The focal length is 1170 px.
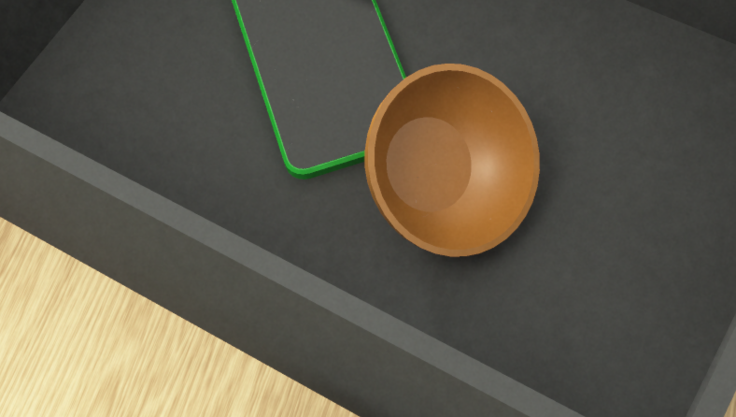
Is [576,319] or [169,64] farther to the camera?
[169,64]

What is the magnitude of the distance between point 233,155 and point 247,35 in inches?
2.57

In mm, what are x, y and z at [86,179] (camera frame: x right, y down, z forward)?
(-103, -10, 430)

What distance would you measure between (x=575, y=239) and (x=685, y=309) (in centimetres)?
5.7

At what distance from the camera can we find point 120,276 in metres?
0.53

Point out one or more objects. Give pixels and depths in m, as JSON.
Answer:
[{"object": "bowl", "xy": [452, 160], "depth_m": 0.543}]

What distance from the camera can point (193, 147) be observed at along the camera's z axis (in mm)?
571

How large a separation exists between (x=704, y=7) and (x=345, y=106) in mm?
180

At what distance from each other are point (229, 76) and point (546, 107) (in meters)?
0.16

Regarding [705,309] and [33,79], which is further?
[33,79]

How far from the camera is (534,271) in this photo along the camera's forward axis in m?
0.53

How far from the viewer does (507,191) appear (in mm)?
538

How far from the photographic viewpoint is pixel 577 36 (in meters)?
0.58

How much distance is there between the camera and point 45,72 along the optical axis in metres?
0.60

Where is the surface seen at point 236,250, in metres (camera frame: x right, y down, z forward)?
(-0.046, 0.015, 0.412)

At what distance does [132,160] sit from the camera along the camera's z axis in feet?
1.87

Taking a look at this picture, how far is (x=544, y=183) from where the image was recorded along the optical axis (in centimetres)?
54.7

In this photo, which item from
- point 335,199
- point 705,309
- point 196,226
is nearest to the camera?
point 196,226
